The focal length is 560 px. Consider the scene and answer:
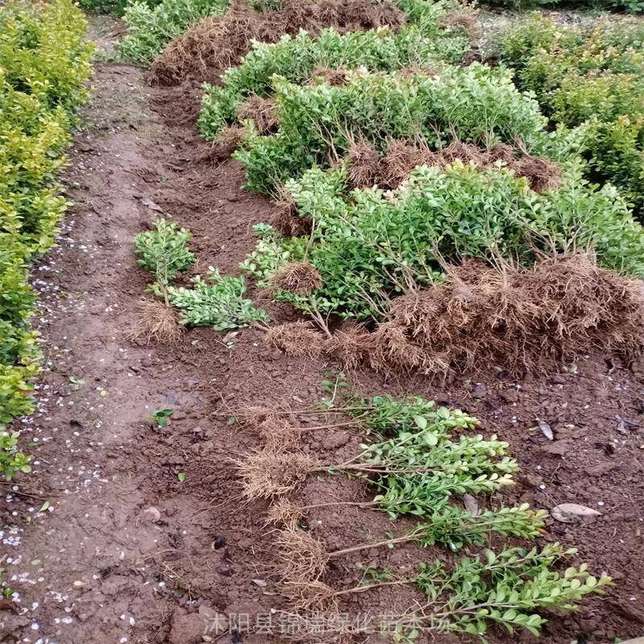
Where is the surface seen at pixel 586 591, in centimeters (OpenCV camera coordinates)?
(109, 111, 230)

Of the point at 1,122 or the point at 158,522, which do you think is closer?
the point at 158,522

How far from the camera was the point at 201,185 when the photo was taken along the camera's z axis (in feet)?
19.2

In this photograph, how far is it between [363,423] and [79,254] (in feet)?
8.96

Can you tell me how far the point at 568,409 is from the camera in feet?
11.3

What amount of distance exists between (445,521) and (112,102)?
605cm

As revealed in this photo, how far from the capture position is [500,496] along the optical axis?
3.03 meters

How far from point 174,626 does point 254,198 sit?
3.98 meters

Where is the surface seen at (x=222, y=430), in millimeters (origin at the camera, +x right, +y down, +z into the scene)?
(-615, 670, 3451)

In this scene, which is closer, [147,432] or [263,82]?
[147,432]

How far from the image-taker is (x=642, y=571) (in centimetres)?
263

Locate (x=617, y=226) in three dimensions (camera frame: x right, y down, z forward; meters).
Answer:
(1.98, -0.64, 3.73)

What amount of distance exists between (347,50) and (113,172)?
9.70 ft

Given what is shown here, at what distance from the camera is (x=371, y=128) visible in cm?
520

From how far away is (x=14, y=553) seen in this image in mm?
2623

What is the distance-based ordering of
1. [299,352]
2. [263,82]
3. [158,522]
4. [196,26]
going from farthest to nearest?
[196,26] > [263,82] > [299,352] > [158,522]

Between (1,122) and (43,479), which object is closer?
(43,479)

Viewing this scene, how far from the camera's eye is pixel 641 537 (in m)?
2.77

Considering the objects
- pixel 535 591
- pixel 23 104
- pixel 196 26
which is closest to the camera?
pixel 535 591

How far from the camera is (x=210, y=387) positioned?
374 centimetres

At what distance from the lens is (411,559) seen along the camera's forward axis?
2711 mm

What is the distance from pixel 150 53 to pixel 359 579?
756 cm

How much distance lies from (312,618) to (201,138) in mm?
5465
